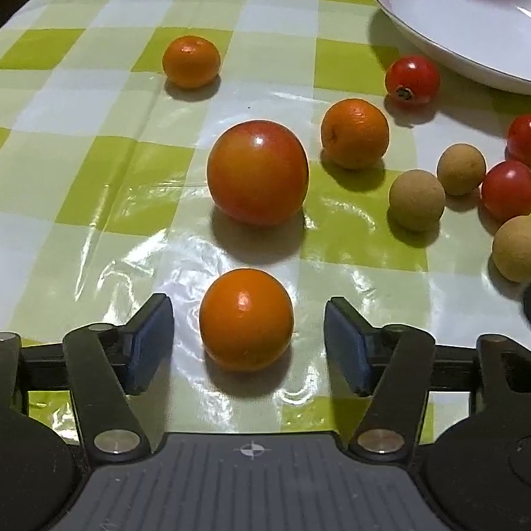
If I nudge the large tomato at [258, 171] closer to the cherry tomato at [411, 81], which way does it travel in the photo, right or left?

right

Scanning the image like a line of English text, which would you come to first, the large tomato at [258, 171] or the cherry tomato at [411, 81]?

the large tomato

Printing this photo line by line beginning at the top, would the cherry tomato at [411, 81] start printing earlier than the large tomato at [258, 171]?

yes

